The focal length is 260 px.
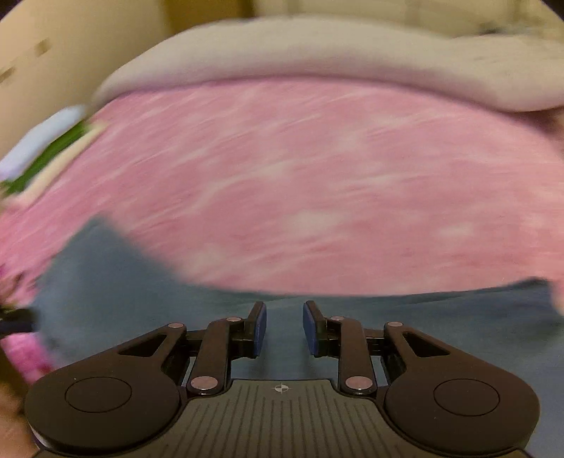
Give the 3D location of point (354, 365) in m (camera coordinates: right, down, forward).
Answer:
(0.022, 0.034, 0.064)

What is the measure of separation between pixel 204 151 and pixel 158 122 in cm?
21.0

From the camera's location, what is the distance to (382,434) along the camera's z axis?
39mm

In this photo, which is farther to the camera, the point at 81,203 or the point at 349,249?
the point at 81,203

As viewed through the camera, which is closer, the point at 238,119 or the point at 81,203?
the point at 81,203

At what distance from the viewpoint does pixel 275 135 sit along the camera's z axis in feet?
1.32

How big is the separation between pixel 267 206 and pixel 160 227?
136 millimetres

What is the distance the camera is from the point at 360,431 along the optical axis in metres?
0.04

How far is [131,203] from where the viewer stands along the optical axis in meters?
0.34

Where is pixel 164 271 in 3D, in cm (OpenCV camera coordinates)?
(-12.2, 2.9, 26.5)

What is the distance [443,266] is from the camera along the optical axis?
0.23 meters

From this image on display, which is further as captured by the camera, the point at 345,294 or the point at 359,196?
the point at 359,196

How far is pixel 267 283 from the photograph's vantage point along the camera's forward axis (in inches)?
9.74

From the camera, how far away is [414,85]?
479mm

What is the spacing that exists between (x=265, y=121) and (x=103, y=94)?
67.2cm

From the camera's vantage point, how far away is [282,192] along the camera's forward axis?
0.32 m

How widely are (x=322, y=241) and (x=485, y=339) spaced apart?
0.658 ft
